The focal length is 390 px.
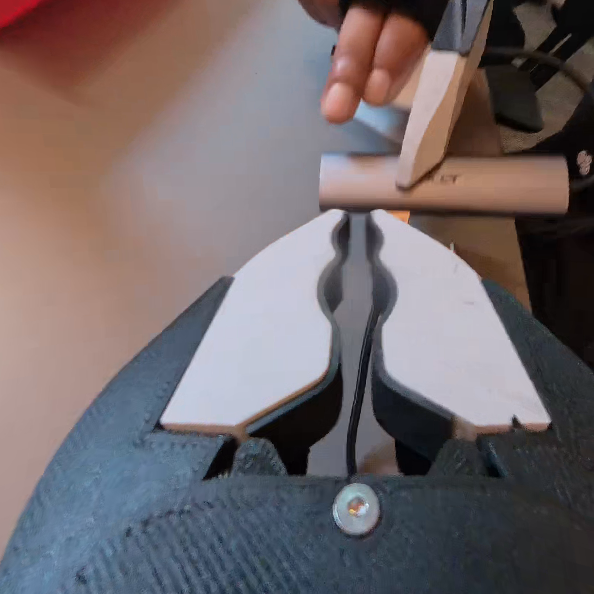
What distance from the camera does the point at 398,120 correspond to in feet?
0.627

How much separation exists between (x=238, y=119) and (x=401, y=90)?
0.108 meters

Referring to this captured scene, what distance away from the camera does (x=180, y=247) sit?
20.1cm

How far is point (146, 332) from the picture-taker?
18.8 centimetres

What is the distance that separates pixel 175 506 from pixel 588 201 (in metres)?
0.302

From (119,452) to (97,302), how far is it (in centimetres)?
13.3

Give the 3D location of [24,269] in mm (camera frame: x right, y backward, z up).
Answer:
(-110, -183, 14)

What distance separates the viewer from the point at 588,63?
1.066 meters

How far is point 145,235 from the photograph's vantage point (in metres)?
0.198

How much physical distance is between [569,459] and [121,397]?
73 mm

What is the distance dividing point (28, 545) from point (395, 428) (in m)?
0.055

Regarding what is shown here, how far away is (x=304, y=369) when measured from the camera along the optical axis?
0.249 ft

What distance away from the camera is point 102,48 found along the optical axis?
0.710 feet

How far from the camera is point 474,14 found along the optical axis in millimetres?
129

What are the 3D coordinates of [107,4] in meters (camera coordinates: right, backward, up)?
(-0.108, -0.224, 0.170)

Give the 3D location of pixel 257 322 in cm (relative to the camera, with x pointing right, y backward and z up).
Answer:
(-0.7, -8.7, -0.4)

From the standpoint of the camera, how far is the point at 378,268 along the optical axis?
0.097 metres
